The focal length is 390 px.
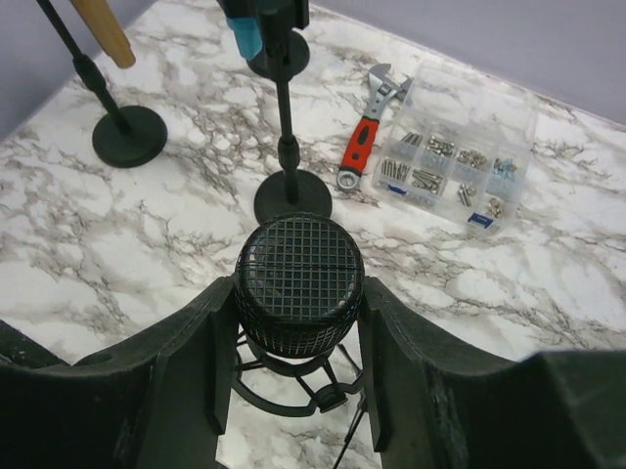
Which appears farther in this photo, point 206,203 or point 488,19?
point 488,19

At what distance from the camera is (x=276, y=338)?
0.12 metres

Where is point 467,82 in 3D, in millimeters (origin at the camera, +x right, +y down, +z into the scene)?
(259, -263, 651)

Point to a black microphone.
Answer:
[297,283]

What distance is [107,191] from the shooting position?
1.812 ft

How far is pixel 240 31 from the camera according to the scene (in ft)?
1.04

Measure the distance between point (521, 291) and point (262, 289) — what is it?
1.600 ft

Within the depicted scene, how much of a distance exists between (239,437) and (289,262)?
390 mm

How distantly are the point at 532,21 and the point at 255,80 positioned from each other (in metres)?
0.44

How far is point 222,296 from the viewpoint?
0.389 ft

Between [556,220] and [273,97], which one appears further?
[273,97]

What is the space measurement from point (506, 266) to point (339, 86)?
1.260 ft

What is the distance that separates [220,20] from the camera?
27.46 inches

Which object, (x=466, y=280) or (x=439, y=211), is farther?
(x=439, y=211)

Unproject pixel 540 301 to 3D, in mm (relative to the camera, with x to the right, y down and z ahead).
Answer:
(296, 86, 502)

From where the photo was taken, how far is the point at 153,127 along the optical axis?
1.905 feet

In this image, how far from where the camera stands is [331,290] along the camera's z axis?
118 millimetres

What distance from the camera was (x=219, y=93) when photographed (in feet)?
2.06
